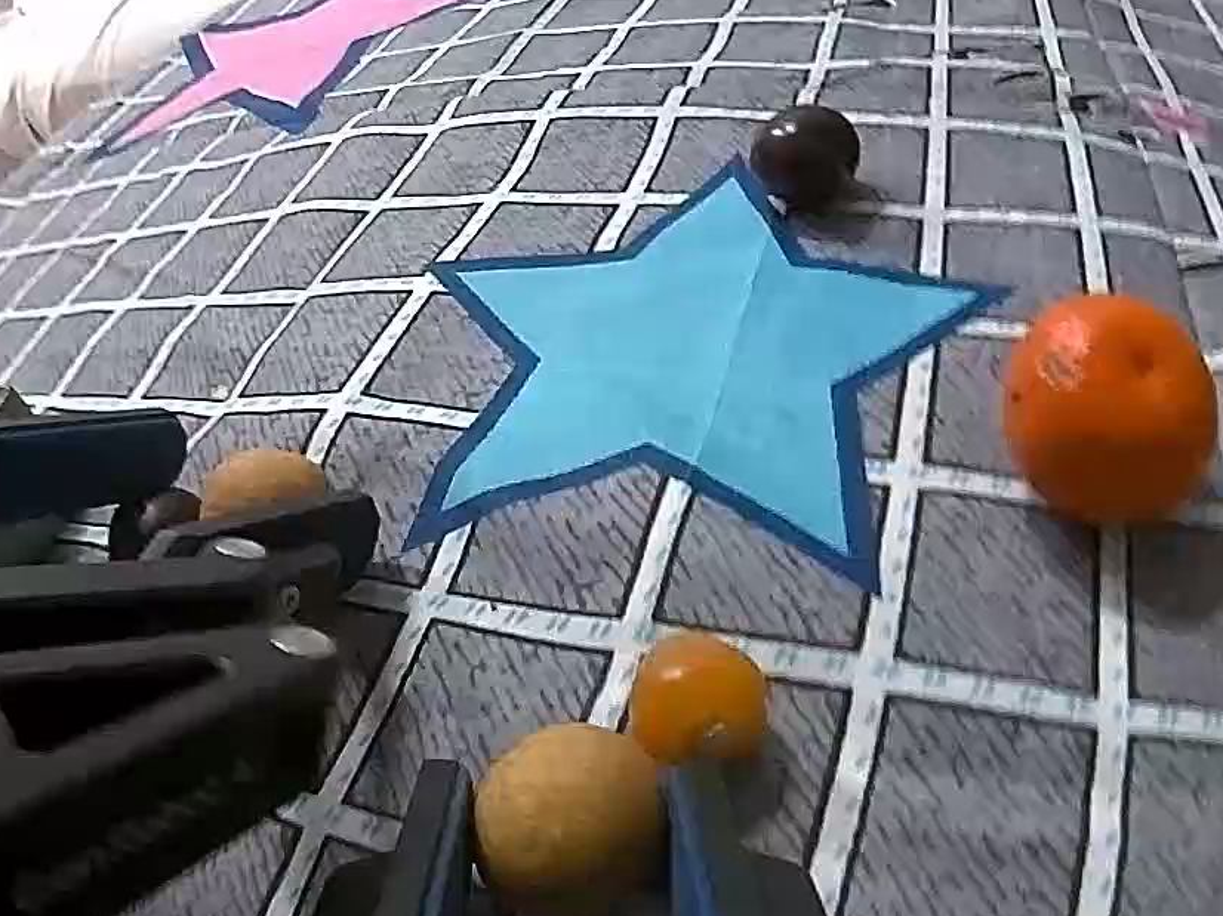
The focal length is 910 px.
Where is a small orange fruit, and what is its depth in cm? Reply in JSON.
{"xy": [701, 699], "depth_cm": 12.2}
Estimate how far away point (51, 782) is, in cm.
6.3
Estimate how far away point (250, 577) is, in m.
0.111
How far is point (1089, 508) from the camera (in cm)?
13.1
